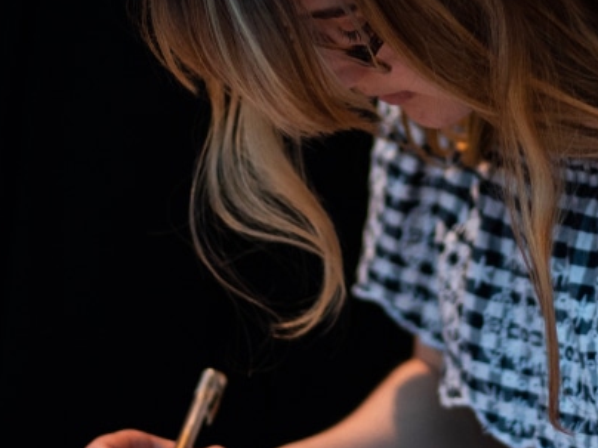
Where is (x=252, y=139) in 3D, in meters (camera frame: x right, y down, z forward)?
(-0.03, -0.06, 1.19)

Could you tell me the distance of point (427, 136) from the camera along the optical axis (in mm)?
1292

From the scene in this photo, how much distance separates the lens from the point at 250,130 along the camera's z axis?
1191 mm

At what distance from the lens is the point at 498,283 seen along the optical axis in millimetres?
1214

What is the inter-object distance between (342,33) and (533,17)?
0.37 ft

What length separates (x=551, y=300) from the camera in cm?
101

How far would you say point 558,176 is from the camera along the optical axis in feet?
3.46

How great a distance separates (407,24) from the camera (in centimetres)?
96

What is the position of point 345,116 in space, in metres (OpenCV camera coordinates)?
(0.03, -0.07, 1.06)

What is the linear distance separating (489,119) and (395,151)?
1.11 feet

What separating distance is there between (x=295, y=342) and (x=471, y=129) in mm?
437

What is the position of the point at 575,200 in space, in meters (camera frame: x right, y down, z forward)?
(0.19, -0.02, 1.15)

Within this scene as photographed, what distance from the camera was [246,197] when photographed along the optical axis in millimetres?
1215

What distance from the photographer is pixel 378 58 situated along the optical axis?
39.5 inches

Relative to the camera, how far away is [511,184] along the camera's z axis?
40.6 inches
